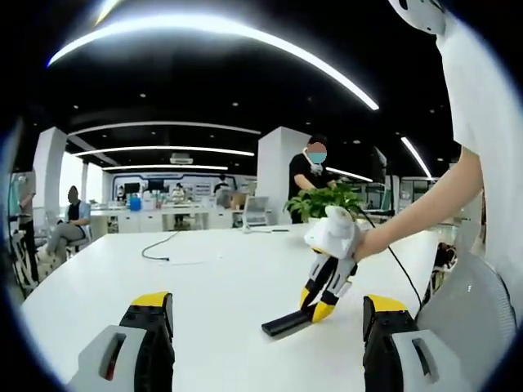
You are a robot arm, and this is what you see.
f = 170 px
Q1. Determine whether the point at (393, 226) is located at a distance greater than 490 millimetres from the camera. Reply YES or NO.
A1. NO

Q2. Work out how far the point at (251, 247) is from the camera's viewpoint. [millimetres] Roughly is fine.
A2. 758

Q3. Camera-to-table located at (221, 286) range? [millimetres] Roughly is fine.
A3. 404

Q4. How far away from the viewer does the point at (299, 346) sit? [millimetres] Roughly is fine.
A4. 207

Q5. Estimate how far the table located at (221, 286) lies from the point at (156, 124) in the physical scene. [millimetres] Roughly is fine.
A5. 3925

